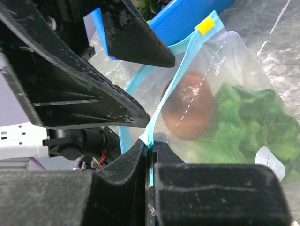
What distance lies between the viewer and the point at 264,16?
0.36 m

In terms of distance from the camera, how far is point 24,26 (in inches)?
4.17

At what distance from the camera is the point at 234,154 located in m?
0.17

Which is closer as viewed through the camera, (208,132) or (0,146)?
(208,132)

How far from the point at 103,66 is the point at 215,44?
478mm

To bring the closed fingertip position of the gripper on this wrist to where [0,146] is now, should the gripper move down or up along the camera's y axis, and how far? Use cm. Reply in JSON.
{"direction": "down", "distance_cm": 3.9}

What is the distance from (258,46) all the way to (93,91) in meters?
0.34

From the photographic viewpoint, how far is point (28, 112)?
14.5cm

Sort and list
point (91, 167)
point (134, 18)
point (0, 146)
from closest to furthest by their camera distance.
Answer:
point (134, 18) < point (0, 146) < point (91, 167)

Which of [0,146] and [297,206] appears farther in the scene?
[0,146]

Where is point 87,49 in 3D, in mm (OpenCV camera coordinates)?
(-65, -67, 217)

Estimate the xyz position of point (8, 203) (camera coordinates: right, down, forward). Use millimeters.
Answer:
(-21, 14, 31)

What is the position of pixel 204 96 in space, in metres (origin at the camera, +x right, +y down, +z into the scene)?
(0.043, -0.013, 0.157)

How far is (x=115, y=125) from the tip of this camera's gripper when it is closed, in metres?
0.03

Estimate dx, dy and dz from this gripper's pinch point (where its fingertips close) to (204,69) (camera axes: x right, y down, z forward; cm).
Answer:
(4.1, -5.3, 1.2)

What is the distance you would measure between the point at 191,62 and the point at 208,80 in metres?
0.02

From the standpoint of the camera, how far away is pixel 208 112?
0.520 ft

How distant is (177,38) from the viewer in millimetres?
421

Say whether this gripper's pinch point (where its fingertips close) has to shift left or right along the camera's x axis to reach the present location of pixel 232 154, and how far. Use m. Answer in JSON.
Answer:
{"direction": "right", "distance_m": 0.068}

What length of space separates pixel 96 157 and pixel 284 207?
50.7 centimetres

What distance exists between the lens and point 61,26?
17.4 cm

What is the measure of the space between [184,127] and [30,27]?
109 mm

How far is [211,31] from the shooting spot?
0.16 meters

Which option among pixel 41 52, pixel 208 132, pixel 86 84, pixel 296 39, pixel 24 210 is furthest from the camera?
pixel 296 39

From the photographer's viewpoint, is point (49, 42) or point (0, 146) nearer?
point (49, 42)

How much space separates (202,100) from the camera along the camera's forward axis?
0.16m

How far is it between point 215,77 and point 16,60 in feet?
0.45
